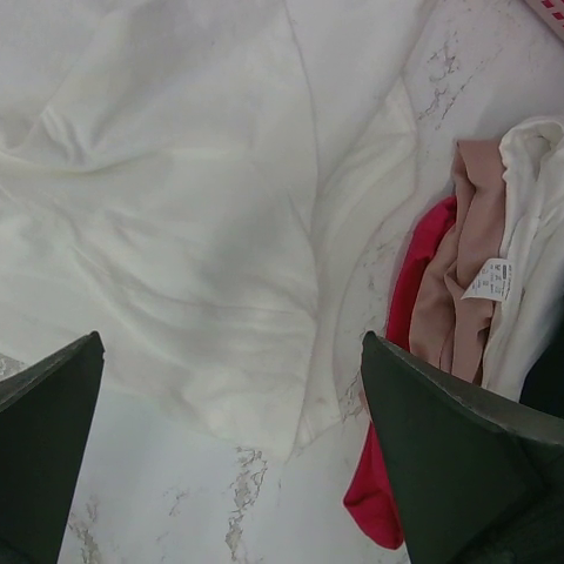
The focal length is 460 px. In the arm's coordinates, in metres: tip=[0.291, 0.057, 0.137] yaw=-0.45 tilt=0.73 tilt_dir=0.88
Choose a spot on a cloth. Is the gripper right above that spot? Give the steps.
Cloth: pixel (558, 161)
Spot straight below the gripper: (186, 285)
Offset right in the image ~ 0.186 m
Offset up in the image ~ 0.069 m
Image right, in the arm's axes = (cos(yaw), sin(yaw)) = (cos(-0.45), sin(-0.45)) = (0.900, -0.435)
Image up, in the arm's axes = (-sin(yaw), cos(yaw)) = (0.435, 0.900)
Move = offset right * image right + offset up * image up = 0.186 * (0.900, -0.435) + 0.069 * (0.435, 0.900) = (0.197, -0.019) m
Target = tip + move = (0.291, 0.057) + (0.197, -0.019) = (0.488, 0.038) m
Length of the move = sqrt(0.197**2 + (-0.019)**2) = 0.198 m
Lined up (within 0.02 m)? 0.198 >= 0.02, so no
